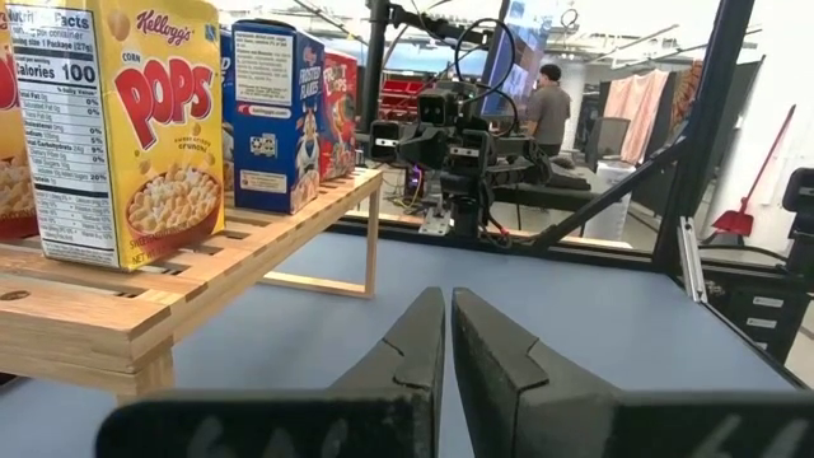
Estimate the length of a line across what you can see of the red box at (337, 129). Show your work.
True size ≈ 11.4 cm
Opposite edges: (336, 177), (340, 54)
Apparent size = √((340 − 336)² + (177 − 54)²) = 123 px
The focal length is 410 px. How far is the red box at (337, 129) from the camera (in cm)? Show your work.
Depth = focal length × true size / apparent size = 410 × 11.4 / 123 = 38.0 cm
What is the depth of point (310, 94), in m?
0.294
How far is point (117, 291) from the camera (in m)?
0.160
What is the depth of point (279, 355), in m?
0.403
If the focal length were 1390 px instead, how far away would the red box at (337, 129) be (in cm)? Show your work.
Depth = focal length × true size / apparent size = 1390 × 11.4 / 123 = 128.8 cm
